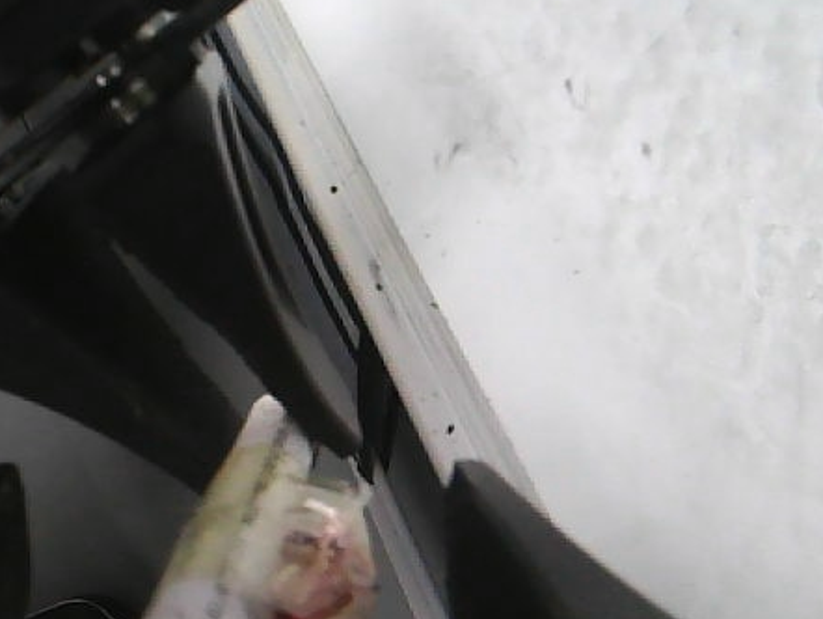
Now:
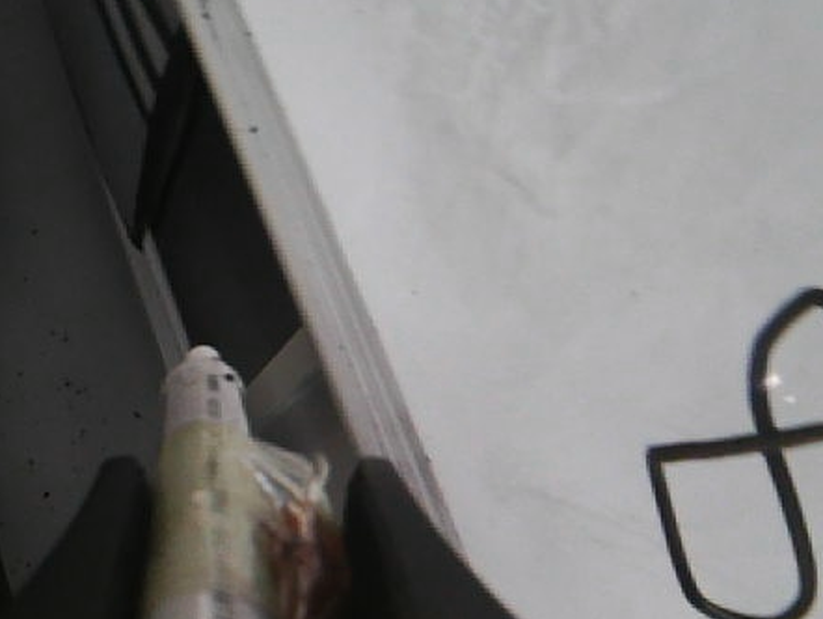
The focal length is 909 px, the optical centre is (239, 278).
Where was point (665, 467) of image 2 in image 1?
out of view
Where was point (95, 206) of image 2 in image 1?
hidden
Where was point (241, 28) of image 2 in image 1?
[424, 299]
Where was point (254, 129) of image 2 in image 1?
[452, 428]
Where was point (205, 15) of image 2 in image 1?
[378, 286]
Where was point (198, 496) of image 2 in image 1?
moved
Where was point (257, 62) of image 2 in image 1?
[449, 340]
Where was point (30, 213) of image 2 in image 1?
hidden
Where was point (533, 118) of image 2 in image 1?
out of view
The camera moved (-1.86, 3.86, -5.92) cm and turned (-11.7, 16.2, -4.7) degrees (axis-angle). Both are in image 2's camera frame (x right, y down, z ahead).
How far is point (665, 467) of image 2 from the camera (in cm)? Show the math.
In image 1: out of view, so can't triangulate
Depth by eye ~ 22.1 cm
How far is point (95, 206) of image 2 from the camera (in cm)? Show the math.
In image 1: hidden, so can't triangulate
Depth by eye ~ 116.8 cm
